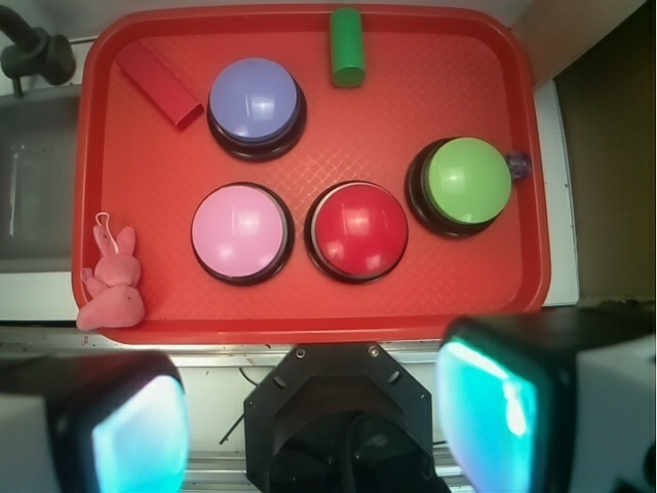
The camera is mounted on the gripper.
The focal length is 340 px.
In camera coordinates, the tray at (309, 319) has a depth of thirty centimetres.
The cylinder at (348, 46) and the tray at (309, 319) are twenty-four centimetres apart.
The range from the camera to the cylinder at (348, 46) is twenty-nine centimetres.
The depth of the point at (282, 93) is twenty-eight centimetres.
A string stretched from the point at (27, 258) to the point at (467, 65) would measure forty-six centimetres.
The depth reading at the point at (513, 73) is thirty centimetres.
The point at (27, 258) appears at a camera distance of thirty-one centimetres.
